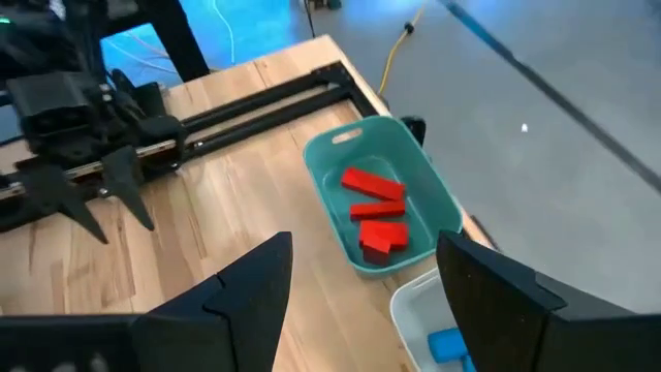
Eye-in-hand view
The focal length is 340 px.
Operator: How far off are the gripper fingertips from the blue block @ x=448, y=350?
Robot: roughly 0.318 m
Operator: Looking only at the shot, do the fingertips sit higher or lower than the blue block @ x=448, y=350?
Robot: The fingertips are higher in the shot.
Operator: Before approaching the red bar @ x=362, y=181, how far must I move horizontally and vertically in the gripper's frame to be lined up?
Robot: You'd move 0.025 m to the right and 0.106 m down.
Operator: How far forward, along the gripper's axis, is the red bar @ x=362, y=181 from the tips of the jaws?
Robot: Still 0.360 m.
